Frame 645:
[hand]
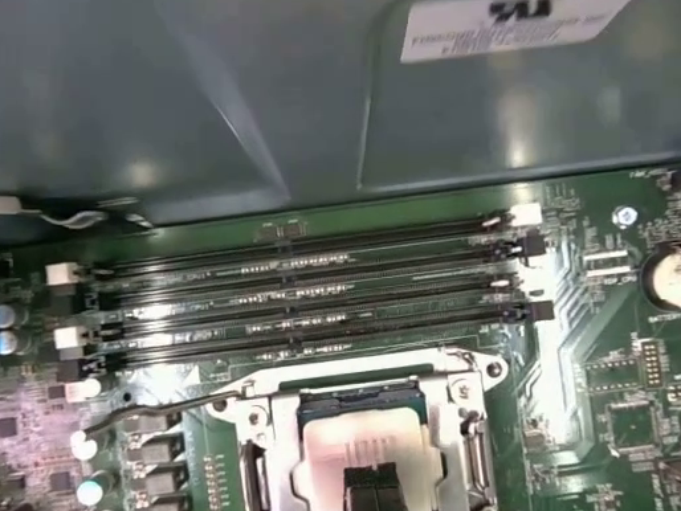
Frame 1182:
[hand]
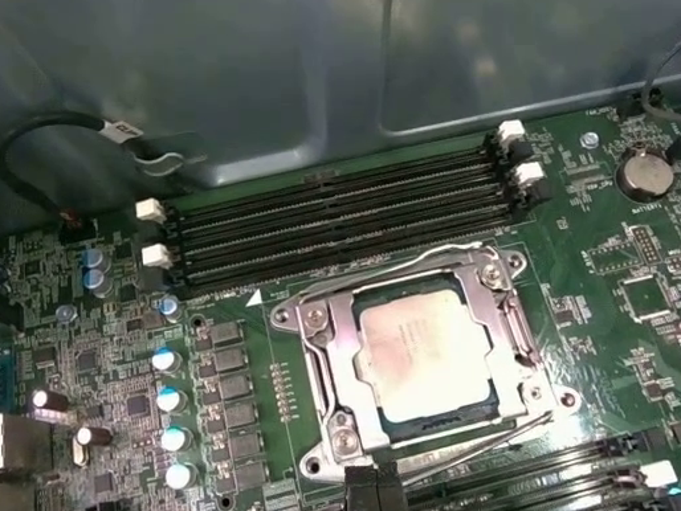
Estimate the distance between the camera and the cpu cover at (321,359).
In this image, the depth of the cpu cover at (321,359) is roughly 19.0 cm.

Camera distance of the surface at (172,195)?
The depth of the surface at (172,195) is 22.2 cm.

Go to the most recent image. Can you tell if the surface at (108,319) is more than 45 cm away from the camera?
No.

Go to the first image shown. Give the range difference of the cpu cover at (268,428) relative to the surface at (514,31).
Measured from the camera, the cpu cover at (268,428) sits behind the surface at (514,31) by 9.7 cm.

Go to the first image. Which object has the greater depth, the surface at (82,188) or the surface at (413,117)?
Between the surface at (413,117) and the surface at (82,188), the one that lies farther from the camera is the surface at (82,188).

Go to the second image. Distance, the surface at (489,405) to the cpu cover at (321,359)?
The real-world distance between the surface at (489,405) and the cpu cover at (321,359) is approximately 6.2 cm.

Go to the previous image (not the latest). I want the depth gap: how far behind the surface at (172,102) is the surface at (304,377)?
The surface at (304,377) is farther from the camera than the surface at (172,102) by 8.6 cm.

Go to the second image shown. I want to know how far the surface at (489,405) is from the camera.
In camera coordinates, the surface at (489,405) has a depth of 18.1 cm.

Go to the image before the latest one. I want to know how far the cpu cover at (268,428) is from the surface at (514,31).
The segment joining the cpu cover at (268,428) and the surface at (514,31) has a length of 14.1 cm.

